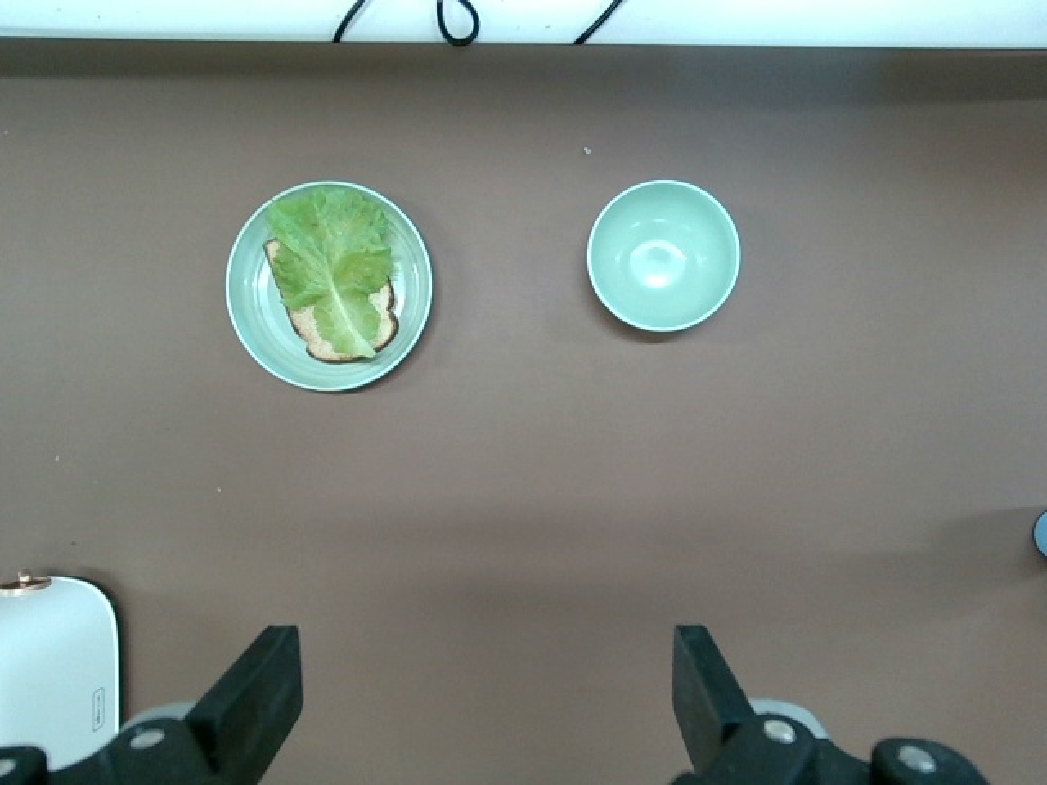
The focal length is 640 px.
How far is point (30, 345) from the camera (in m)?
0.638
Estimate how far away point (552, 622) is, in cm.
62.4
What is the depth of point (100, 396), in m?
0.637
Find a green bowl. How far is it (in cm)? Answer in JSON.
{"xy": [663, 254], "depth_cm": 60.2}
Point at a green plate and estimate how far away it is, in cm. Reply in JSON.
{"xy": [259, 318], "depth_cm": 61.6}
